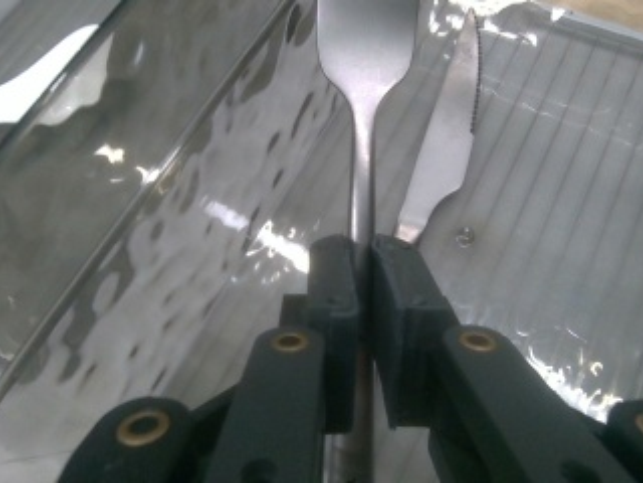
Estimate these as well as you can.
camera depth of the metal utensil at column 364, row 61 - 9.2 cm.
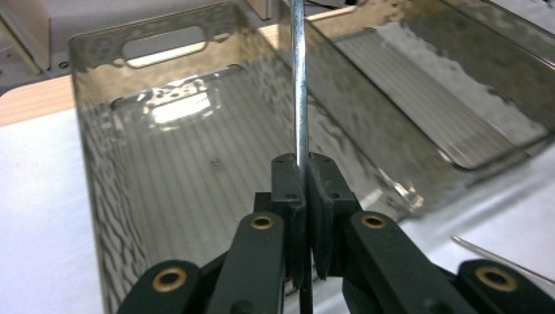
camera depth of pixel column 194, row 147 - 26.7 cm.
